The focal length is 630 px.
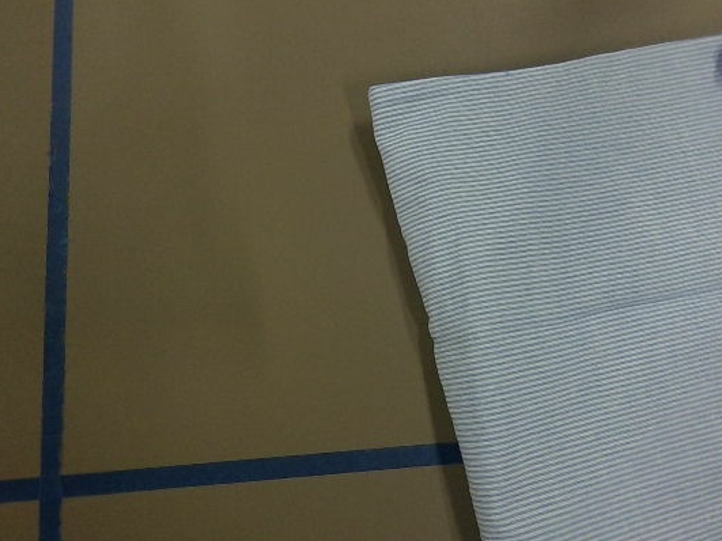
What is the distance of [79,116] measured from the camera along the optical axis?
1.044 feet

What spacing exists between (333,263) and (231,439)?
0.314 feet

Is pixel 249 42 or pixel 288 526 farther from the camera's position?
pixel 249 42

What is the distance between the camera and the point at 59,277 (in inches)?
11.87

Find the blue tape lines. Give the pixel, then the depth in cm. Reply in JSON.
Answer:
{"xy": [57, 256], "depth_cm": 30.3}

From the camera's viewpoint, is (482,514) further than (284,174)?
No

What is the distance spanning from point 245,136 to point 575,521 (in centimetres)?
24.0

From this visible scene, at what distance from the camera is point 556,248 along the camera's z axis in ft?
1.059

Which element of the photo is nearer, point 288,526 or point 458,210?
point 288,526

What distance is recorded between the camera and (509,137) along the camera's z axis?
1.092ft

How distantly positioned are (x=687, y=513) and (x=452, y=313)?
139 millimetres

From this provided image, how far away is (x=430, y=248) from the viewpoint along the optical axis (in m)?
0.315

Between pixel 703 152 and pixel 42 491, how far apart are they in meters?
0.369

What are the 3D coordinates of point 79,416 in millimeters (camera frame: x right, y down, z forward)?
(-128, 67, 290)

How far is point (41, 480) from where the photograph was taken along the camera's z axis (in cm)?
28.3

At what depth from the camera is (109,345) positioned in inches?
11.69

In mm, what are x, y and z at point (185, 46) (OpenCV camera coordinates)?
(-92, -117, 330)

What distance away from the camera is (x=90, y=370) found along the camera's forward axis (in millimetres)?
294
